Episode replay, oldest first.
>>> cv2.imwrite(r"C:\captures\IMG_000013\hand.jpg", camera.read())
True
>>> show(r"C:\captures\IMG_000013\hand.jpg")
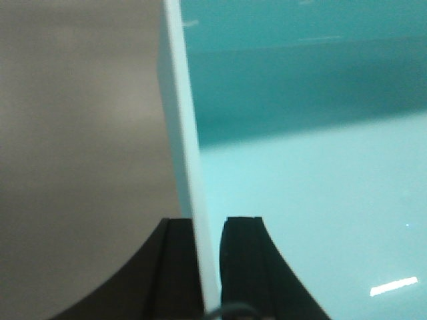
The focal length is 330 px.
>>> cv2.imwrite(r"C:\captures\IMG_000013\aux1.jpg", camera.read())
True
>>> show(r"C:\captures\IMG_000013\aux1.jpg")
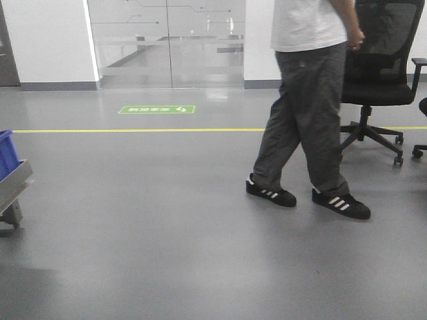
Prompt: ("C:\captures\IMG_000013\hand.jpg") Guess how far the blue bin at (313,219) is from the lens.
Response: 20.5 cm

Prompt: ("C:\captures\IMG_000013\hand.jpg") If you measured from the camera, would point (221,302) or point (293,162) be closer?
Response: point (221,302)

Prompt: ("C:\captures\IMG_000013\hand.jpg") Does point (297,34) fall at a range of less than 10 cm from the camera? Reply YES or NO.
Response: NO

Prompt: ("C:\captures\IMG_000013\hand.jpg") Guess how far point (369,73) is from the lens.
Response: 23.8 cm

